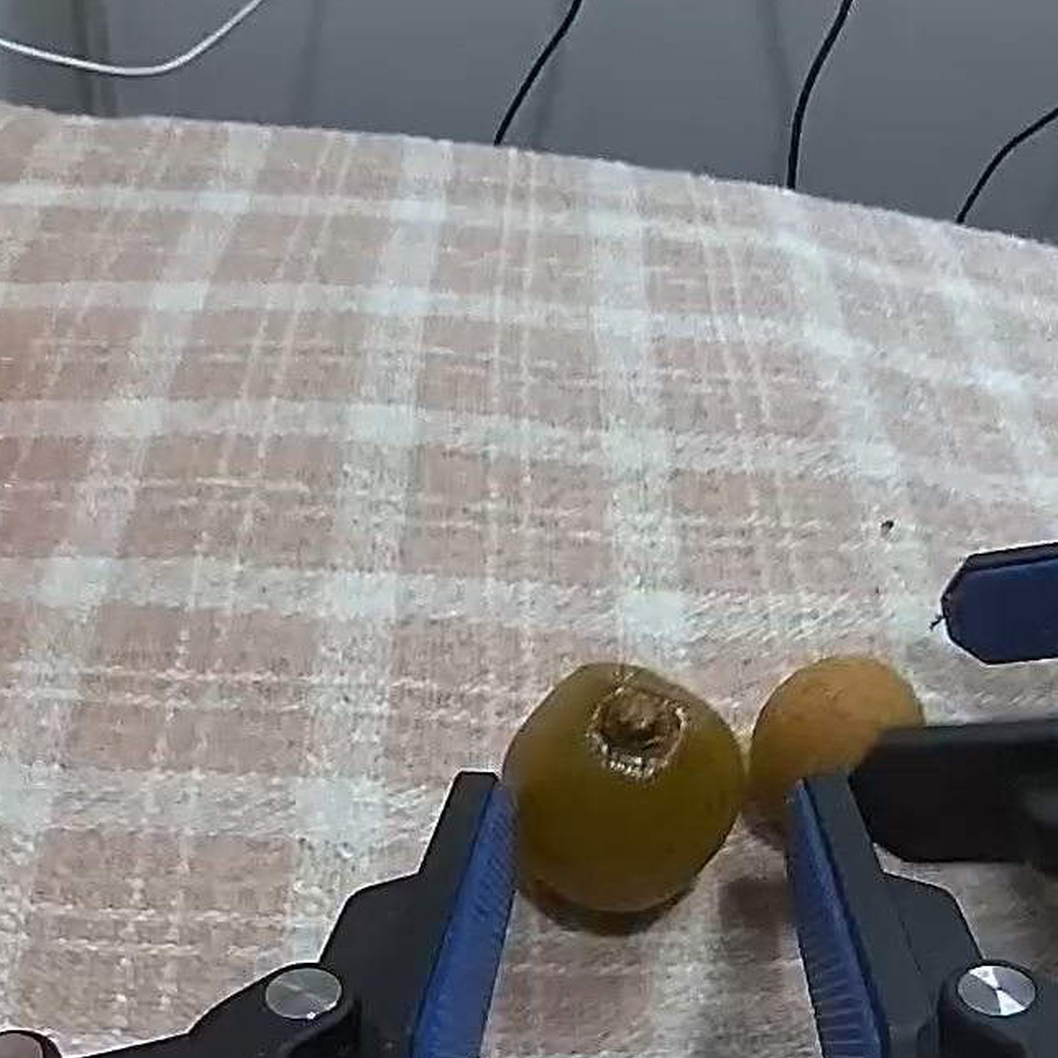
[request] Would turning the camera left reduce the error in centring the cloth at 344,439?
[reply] Yes.
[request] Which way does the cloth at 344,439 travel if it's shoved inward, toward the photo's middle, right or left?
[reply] Right.
